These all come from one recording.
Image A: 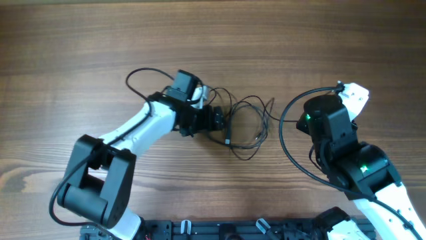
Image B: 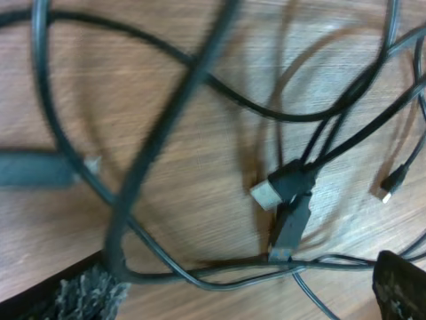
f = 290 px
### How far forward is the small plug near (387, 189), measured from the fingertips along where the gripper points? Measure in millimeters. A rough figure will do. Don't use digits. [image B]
Ninety-nine millimetres.

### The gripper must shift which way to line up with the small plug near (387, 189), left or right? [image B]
Right.

